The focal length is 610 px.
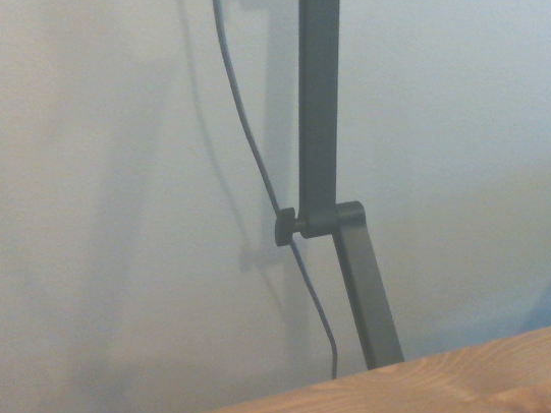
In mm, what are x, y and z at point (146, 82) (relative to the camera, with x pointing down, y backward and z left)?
(-108, -542, 113)

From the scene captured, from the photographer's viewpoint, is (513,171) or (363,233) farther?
(513,171)

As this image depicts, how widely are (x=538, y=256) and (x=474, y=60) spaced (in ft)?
1.223

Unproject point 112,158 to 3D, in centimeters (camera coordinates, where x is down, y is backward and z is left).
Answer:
(-4.4, -56.7, 14.9)

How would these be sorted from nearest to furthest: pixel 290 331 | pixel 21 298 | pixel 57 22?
pixel 57 22 → pixel 21 298 → pixel 290 331

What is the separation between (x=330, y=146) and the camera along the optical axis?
1.560ft

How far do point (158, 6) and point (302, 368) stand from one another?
516 millimetres

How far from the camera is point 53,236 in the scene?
58.5 cm

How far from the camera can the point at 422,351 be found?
91.5 cm

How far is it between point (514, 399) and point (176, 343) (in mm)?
423

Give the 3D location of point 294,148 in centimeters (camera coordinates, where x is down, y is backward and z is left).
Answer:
(-6.0, -63.4, -2.0)

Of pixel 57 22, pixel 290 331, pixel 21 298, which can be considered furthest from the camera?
pixel 290 331

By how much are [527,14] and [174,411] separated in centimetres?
61.7

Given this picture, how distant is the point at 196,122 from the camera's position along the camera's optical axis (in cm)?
58.0

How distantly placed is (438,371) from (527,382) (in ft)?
0.187

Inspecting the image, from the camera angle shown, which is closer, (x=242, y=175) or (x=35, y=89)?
(x=35, y=89)

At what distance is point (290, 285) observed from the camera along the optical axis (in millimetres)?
740

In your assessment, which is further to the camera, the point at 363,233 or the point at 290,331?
the point at 290,331

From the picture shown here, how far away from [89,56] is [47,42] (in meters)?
0.033

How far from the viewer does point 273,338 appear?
77.5cm

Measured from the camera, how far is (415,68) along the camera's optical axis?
64.0 cm

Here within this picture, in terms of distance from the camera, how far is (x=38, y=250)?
58.7cm

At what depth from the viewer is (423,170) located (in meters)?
0.722
